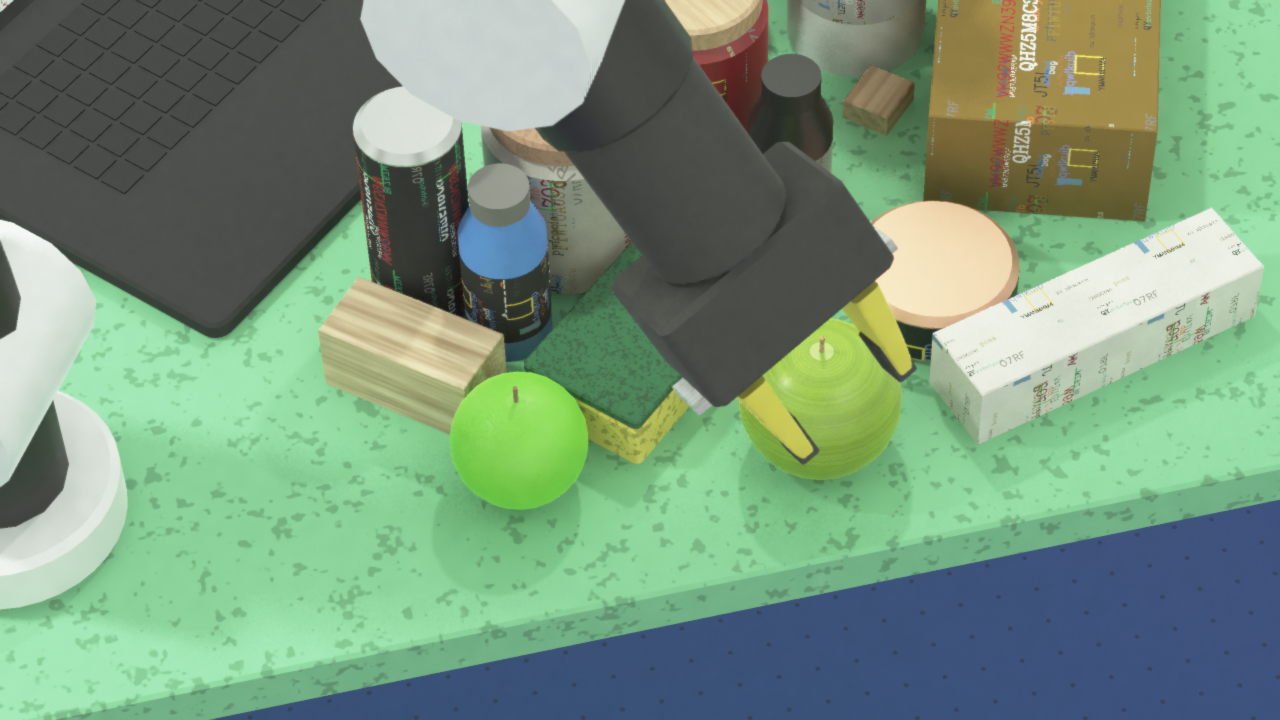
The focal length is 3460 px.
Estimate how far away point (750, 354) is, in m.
1.361
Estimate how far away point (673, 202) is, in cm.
132.4
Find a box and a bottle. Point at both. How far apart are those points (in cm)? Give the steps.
Box: pixel (1094, 325), depth ≈ 171.3 cm
Bottle: pixel (505, 260), depth ≈ 169.9 cm
Gap in the image plane ≈ 29.3 cm
Depth gap = 171.3 − 169.9 = 1.4 cm
Straight-line distance = √(gap in the image plane² + depth gap²) = √(29.3² + 1.4²) = 29.3 cm
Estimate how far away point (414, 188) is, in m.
1.682
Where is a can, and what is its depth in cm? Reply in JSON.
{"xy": [944, 268], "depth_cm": 174.6}
